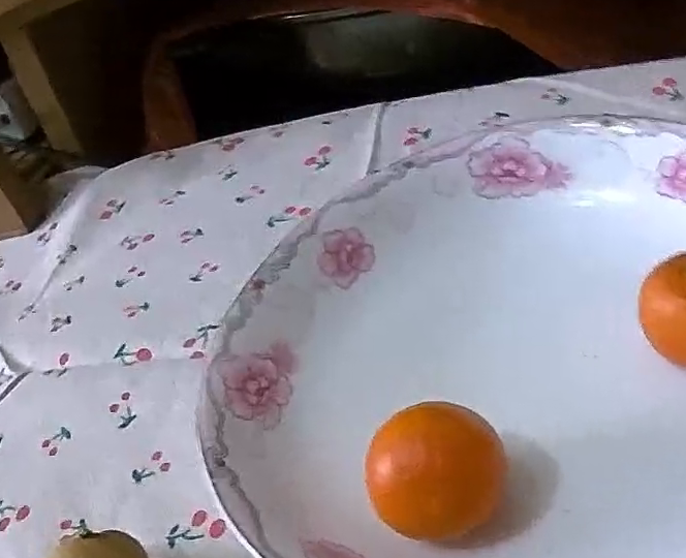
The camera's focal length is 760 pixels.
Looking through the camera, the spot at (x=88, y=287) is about 33.5 cm away.
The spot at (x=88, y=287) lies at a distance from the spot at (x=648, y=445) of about 25.1 cm.
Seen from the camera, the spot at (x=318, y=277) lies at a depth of 24.2 cm.
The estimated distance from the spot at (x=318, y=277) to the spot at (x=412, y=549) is 9.8 cm.
